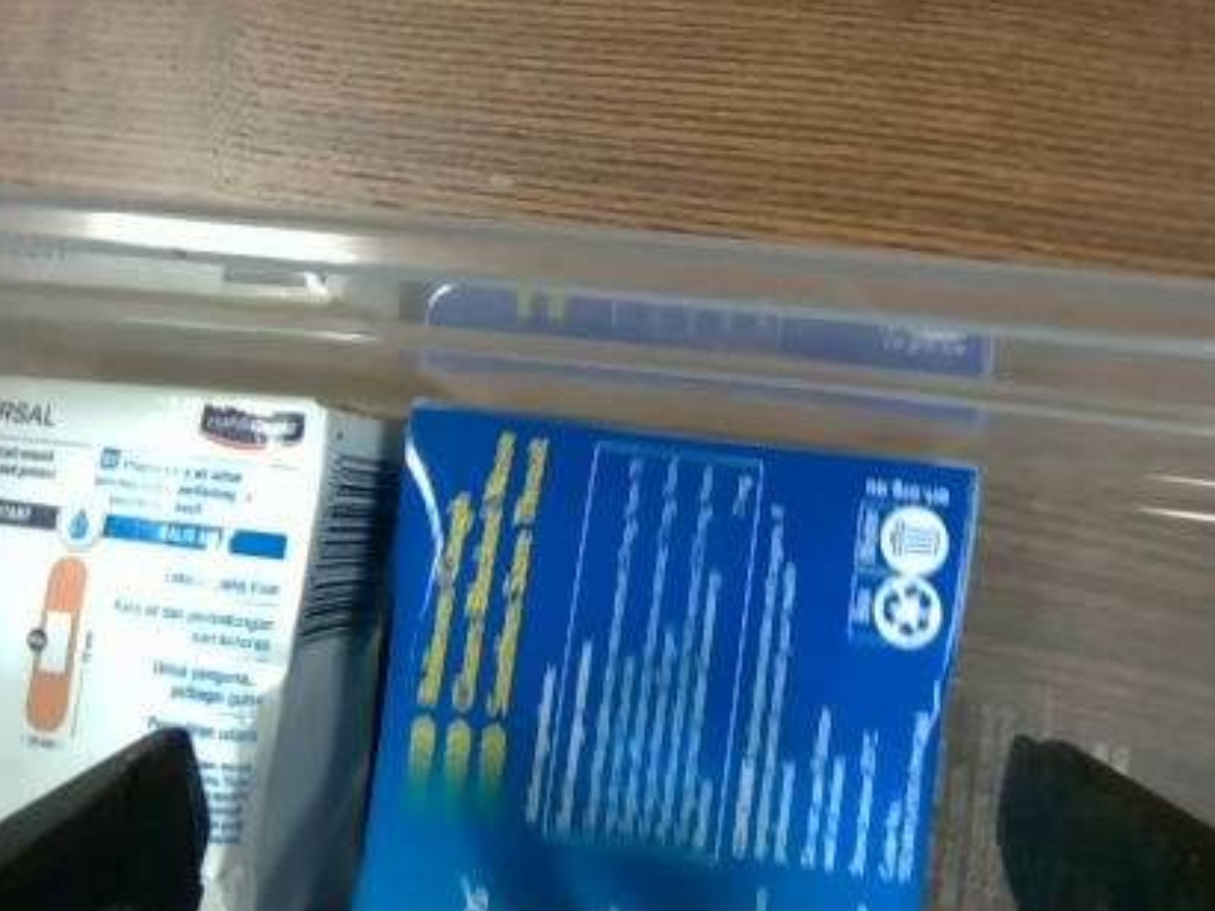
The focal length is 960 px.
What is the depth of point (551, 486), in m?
0.133
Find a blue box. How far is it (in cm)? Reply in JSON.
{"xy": [678, 598], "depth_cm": 12.9}
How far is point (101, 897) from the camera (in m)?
0.075
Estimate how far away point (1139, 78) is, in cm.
16.2
